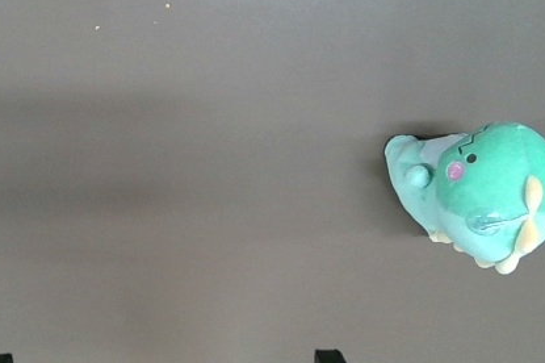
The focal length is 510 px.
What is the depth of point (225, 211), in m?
0.615
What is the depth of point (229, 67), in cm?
56.5
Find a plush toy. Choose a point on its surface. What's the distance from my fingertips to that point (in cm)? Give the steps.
Where the fingertips would meet: at (165, 361), depth ≈ 16.4 cm
Plush toy: at (486, 192), depth ≈ 43.0 cm
Forward = object depth − fingertip depth = 43.0 − 16.4 = 26.6 cm
Right of the fingertips ≈ 25.6 cm
Down from the fingertips ≈ -4.5 cm
Total distance = √(forward² + right² + down²) = √(26.6² + 25.6² + (-4.5)²) = 37.2 cm
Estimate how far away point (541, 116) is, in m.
0.571
